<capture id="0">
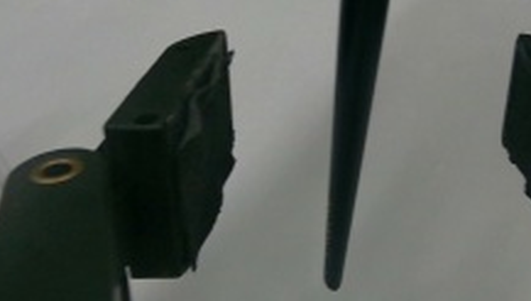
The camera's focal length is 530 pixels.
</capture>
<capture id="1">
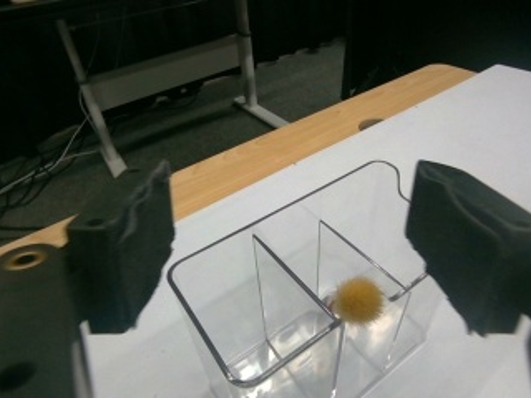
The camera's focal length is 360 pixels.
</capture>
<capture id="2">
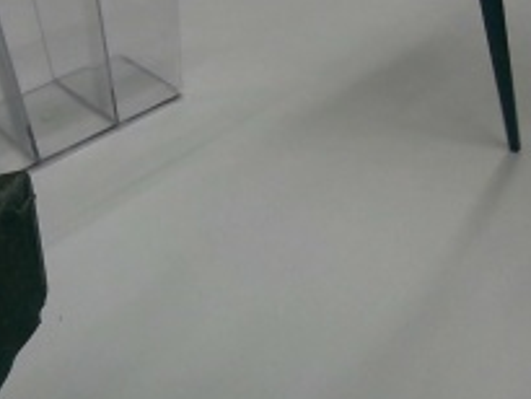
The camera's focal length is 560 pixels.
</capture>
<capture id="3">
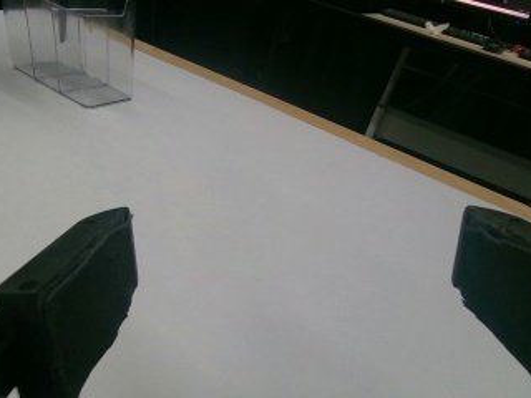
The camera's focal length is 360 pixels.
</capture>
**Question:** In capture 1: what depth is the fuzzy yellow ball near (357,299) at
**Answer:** 8.8 cm.

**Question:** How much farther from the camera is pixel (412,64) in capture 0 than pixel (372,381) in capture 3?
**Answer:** 7.1 cm.

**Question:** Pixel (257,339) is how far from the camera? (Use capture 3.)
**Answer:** 18.9 cm.

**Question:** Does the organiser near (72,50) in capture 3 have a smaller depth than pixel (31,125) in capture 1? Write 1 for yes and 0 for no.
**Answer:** 1

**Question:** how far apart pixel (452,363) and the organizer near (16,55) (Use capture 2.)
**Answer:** 18.7 cm.

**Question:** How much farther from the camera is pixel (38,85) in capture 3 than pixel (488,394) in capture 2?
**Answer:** 20.0 cm.

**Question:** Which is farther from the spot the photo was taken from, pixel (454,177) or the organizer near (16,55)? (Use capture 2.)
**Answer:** Pixel (454,177).

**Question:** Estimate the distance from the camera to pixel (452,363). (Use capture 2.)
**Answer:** 17.7 cm.

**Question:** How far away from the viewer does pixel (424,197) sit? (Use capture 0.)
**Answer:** 20.3 cm.

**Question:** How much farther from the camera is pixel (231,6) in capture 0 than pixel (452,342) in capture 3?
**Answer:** 8.7 cm.

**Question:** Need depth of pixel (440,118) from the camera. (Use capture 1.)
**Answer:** 43.1 cm.

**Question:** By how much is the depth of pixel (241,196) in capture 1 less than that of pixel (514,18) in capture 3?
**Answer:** 95.1 cm.

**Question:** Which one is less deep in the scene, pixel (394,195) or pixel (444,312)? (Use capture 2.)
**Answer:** Pixel (444,312).

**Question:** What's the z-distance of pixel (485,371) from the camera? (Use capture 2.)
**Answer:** 17.5 cm.

